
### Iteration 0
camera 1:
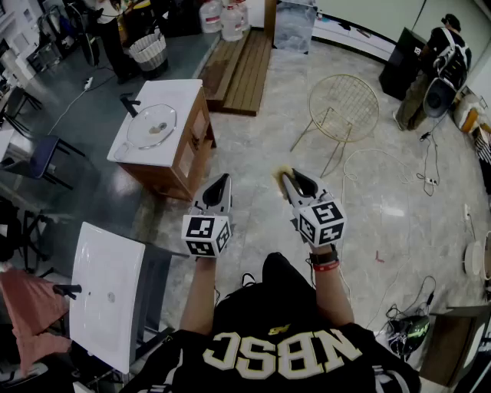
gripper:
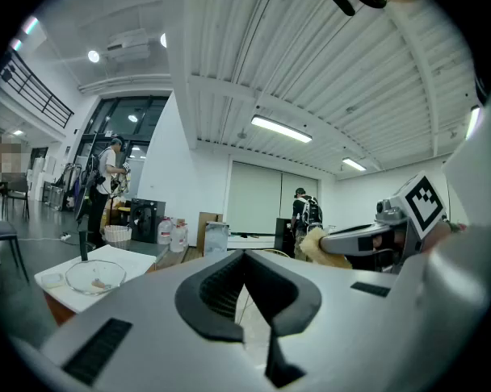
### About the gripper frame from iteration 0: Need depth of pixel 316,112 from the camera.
The camera is 5.6 feet from pixel 316,112.


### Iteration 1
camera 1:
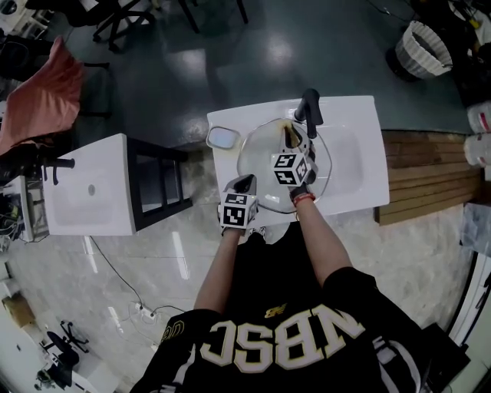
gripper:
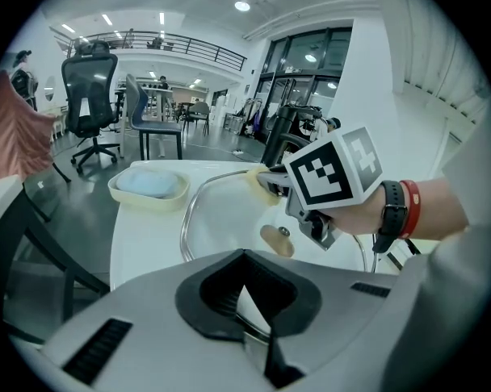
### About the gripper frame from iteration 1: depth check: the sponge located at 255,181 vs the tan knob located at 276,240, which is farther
The sponge is farther.

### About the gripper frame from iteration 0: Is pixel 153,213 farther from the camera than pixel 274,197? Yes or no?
No.

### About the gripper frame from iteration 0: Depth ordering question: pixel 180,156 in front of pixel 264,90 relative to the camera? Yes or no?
No.

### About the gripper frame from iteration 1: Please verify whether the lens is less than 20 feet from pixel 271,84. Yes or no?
Yes.

